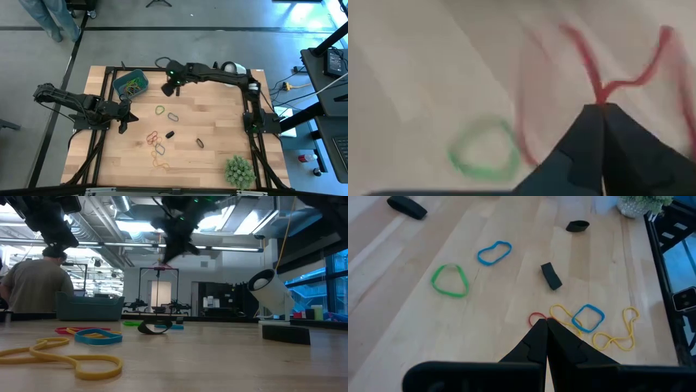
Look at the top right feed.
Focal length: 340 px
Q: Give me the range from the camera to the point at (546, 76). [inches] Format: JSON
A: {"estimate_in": 11.7}
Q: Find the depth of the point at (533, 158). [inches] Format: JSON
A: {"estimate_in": 11.5}
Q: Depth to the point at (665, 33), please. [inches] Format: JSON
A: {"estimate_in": 10.9}
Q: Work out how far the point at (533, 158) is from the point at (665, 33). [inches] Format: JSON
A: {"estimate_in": 6.1}
